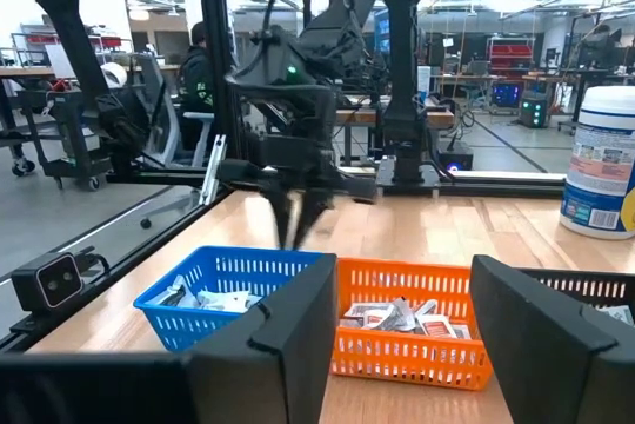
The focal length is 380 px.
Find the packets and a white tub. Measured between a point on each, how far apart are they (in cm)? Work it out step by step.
Packets: pixel (390, 317), depth ≈ 33.4 cm
White tub: pixel (619, 159), depth ≈ 50.6 cm
Offset in the image plane ≈ 35.8 cm
Depth offset = 50.6 - 33.4 = 17.2 cm
Straight-line distance = sqrt(offset in the image plane^2 + depth offset^2) = sqrt(35.8^2 + 17.2^2) = 39.7 cm
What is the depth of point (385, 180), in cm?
75.1
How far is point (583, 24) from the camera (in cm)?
396.7
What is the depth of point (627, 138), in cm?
49.2
